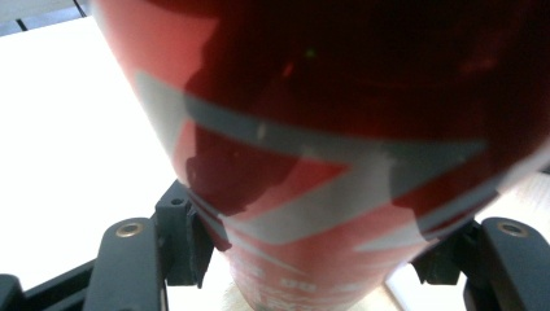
### How far off is the spot at <91, 196> from whoever took this picture in inches?
6.4 inches

### Tell me which of the spot at <152, 138> and the spot at <99, 87> is more distant from the lens.
The spot at <99, 87>

### If you stretched a string from the spot at <91, 196> straight to the spot at <152, 138>, how long would it be in inches?
2.0 inches

